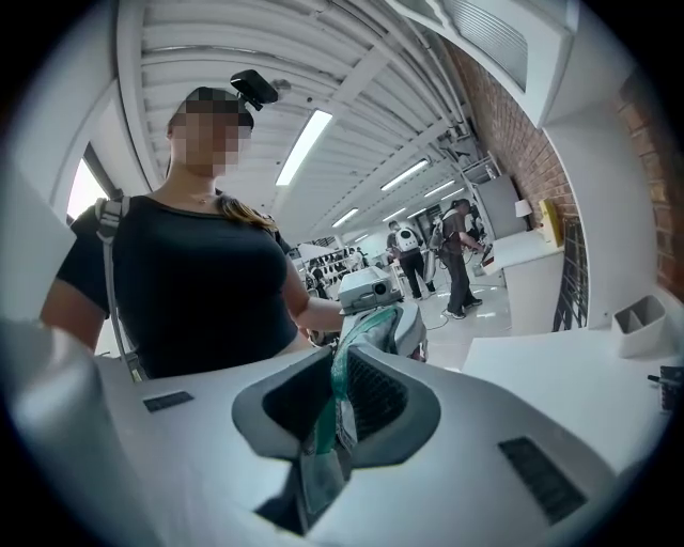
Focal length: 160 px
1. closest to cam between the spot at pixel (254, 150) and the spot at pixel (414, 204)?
the spot at pixel (254, 150)
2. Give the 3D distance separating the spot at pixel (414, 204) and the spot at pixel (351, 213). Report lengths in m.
2.0 meters
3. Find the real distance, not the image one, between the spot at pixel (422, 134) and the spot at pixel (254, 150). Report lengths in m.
2.8 meters
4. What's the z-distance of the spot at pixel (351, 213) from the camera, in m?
4.3 meters
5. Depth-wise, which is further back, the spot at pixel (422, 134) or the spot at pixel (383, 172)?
the spot at pixel (383, 172)
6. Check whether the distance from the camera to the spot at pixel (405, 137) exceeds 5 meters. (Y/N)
N
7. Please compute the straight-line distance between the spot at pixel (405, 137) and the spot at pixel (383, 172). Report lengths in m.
0.9 meters
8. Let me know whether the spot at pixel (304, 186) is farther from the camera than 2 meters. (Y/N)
Y
